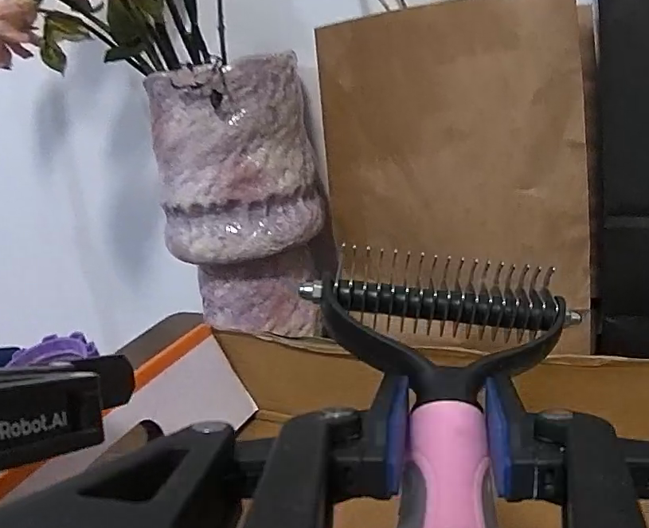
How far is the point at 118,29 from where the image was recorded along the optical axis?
432mm

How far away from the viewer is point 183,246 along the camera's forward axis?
0.451m

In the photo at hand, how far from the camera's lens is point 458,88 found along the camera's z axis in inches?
15.06

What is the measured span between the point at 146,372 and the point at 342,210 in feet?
0.680

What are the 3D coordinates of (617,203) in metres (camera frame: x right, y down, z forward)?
(0.168, -0.035, 0.310)

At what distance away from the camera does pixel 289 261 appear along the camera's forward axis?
47.3cm

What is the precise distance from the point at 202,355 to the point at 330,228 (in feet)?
0.586

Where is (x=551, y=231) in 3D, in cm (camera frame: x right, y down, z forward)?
(14.9, -2.1, 37.1)

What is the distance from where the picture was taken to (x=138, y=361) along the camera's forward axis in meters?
0.525

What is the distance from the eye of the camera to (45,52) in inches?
16.35

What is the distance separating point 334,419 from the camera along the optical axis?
0.100m

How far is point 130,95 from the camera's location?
1.987ft

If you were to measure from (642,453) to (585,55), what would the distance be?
0.347 metres

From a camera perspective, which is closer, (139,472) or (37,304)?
(139,472)

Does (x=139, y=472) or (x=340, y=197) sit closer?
(x=139, y=472)

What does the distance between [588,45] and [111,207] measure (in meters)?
0.543

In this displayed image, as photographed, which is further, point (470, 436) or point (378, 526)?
point (378, 526)

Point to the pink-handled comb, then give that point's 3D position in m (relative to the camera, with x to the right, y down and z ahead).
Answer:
[442, 309], at (0.033, 0.013, 0.166)
